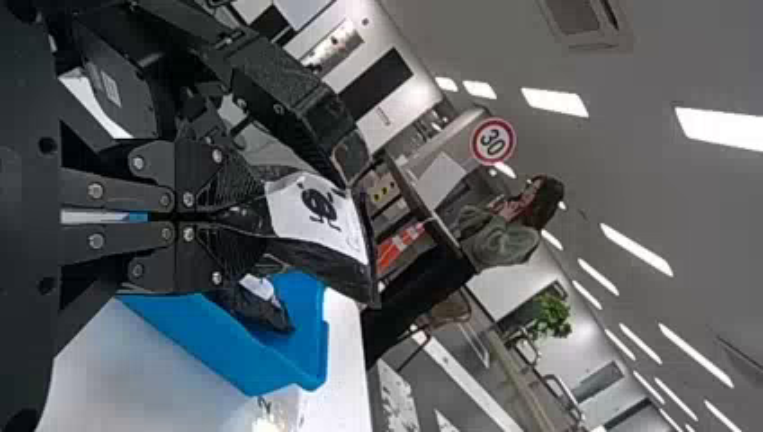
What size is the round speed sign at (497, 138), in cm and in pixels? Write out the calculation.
Actual span ≈ 42.9 cm
Opposite edges: (472, 151), (513, 130)
Span in pixels = √((513 − 472)² + (151 − 130)²) = 46 px
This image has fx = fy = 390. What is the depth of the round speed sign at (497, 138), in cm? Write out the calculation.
Depth = focal length × actual span ÷ span in pixels = 390 × 42.9 ÷ 46 = 363.7 cm
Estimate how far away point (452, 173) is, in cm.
180.2
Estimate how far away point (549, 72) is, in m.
3.800
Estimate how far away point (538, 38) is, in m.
3.596
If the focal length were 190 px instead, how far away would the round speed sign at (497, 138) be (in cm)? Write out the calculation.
Depth = focal length × actual span ÷ span in pixels = 190 × 42.9 ÷ 46 = 177.2 cm
